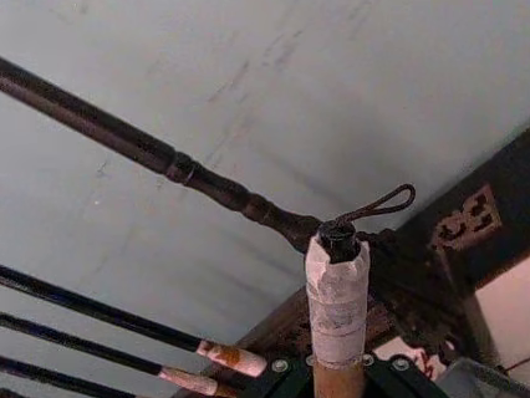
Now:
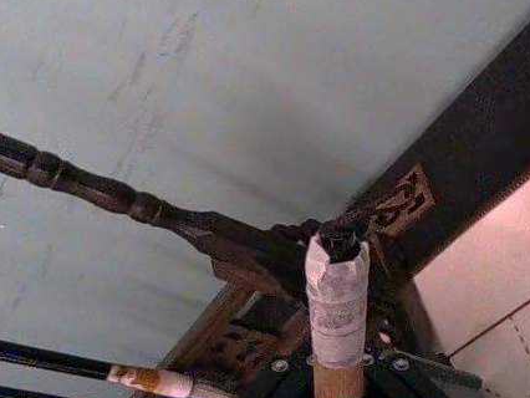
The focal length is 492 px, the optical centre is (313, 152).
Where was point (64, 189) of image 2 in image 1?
[193, 186]
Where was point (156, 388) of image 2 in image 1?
[236, 365]
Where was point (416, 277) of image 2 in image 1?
[478, 292]
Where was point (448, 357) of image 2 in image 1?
[506, 370]
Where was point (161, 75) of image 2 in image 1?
[260, 82]
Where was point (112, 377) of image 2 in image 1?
[201, 350]
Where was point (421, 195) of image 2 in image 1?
[488, 216]
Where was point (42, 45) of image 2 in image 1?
[161, 48]
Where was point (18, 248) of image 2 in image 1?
[107, 223]
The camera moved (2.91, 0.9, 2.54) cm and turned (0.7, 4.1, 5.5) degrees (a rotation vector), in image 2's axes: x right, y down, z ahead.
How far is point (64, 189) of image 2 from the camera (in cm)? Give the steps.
Match in image 1: (193, 186)
Lens distortion: small
Corrected for the turn = (193, 186) rotated by (-0.7, -4.1, -5.5) degrees = (159, 206)
Shift in x = 159 − 64 = 95 px
Pixels from centre = 159 − 313 = -154 px
Depth = (focal length × move right − pixels from centre × move ahead) / shift = (492 × 2.91 − (-154) × 2.54) / 95 = (1431.72 − (-391.16)) / 95 = 1822.88 / 95 = 19.2 cm
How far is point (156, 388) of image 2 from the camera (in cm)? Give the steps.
Match in image 1: (236, 365)
Lens distortion: small
Corrected for the turn = (236, 365) rotated by (-0.7, -4.1, -5.5) degrees = (221, 383)
Shift in x = 221 − 156 = 65 px
Pixels from centre = 221 − 313 = -92 px
Depth = (focal length × move right − pixels from centre × move ahead) / shift = (492 × 2.91 − (-92) × 2.54) / 65 = (1431.72 − (-233.68)) / 65 = 1665.4 / 65 = 25.6 cm
